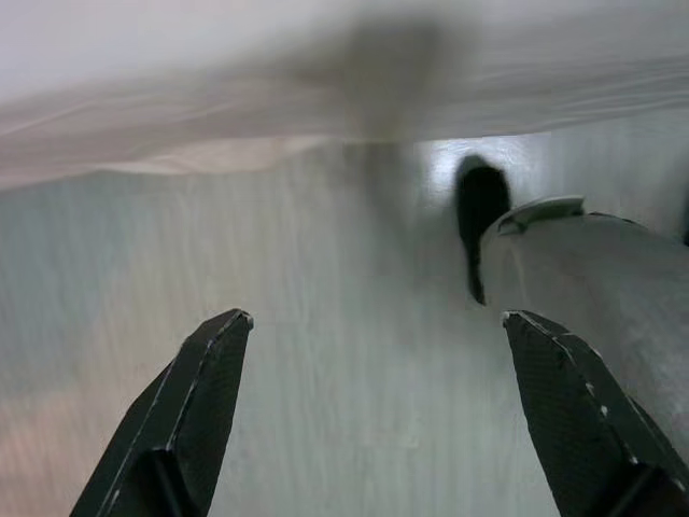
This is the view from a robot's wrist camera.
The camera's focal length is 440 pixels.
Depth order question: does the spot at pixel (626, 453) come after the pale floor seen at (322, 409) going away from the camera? nope
